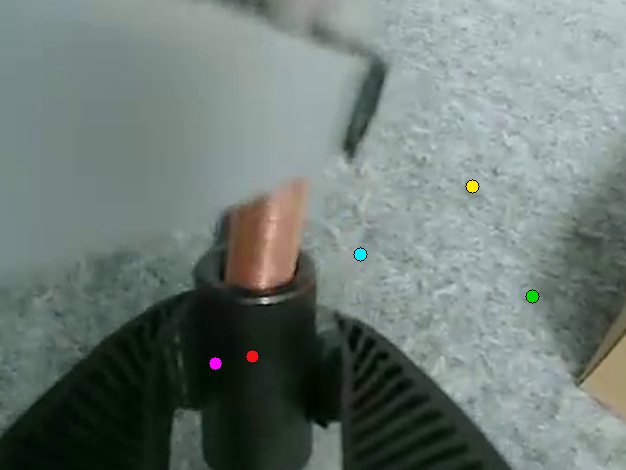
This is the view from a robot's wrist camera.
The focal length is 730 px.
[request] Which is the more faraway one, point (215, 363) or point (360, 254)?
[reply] point (360, 254)
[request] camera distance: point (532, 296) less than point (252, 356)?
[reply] No
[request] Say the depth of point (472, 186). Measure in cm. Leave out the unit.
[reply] 28.7
